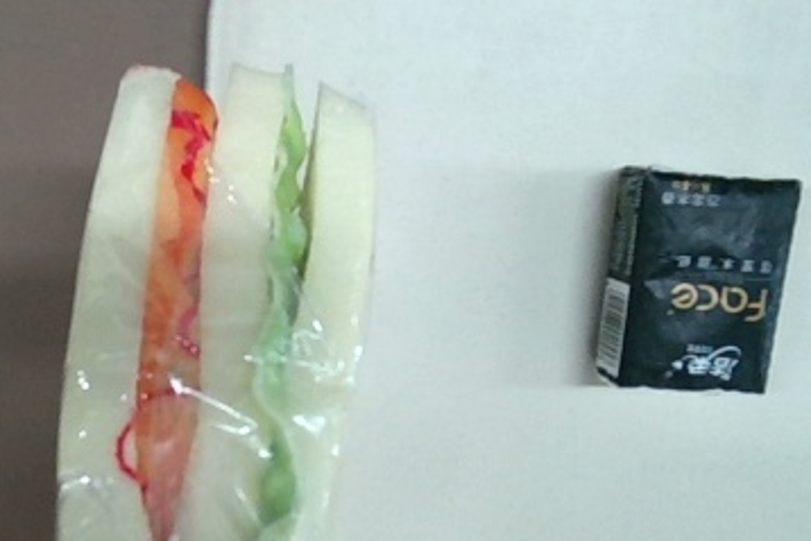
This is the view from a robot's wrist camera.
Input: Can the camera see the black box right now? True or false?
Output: True
